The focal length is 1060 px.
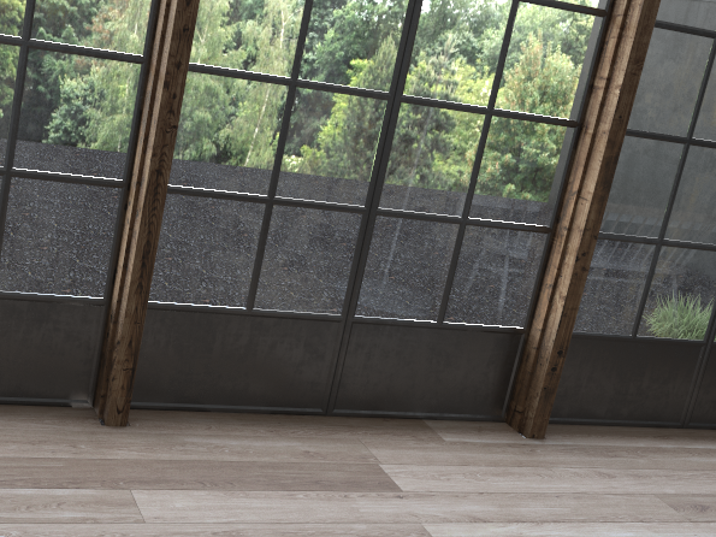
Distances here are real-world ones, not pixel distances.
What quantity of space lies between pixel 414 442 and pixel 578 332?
92 cm

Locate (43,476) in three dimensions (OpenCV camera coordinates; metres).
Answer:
(-0.97, 0.65, 3.24)

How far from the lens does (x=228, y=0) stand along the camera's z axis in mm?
3554

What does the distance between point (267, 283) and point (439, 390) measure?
93 cm

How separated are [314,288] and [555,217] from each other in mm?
1047

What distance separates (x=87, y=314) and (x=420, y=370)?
1.40 meters

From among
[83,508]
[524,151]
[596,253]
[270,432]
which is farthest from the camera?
[596,253]

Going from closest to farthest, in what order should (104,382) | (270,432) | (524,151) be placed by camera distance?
(104,382)
(270,432)
(524,151)

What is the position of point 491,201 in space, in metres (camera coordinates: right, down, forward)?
(0.51, -0.26, 4.25)

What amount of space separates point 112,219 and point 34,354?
55cm

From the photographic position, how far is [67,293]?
3.63 meters

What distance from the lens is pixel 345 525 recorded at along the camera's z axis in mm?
3406

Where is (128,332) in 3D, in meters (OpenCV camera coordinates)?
(-0.79, 0.22, 3.61)

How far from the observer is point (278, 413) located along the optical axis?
13.6ft

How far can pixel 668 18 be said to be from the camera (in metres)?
4.34

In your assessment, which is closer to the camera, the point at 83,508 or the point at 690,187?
the point at 83,508

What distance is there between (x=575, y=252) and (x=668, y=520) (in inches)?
40.8

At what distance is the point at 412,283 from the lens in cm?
421

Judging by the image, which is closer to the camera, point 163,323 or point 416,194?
point 163,323

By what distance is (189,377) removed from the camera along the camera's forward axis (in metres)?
3.93

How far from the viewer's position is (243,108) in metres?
3.70

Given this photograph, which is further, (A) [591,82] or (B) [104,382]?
(A) [591,82]

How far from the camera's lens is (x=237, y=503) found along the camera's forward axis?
11.1 feet
